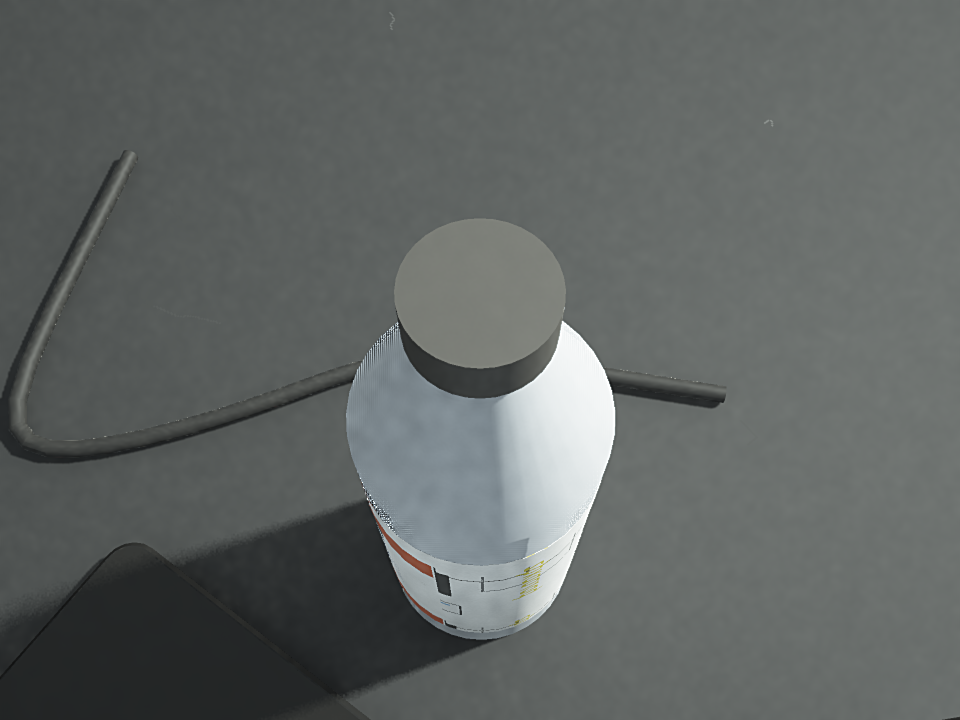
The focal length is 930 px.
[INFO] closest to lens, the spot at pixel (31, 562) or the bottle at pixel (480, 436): the bottle at pixel (480, 436)
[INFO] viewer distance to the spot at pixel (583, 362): 20.1 cm
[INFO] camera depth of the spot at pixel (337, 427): 35.2 cm
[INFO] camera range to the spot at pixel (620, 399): 35.6 cm
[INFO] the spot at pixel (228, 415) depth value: 34.8 cm
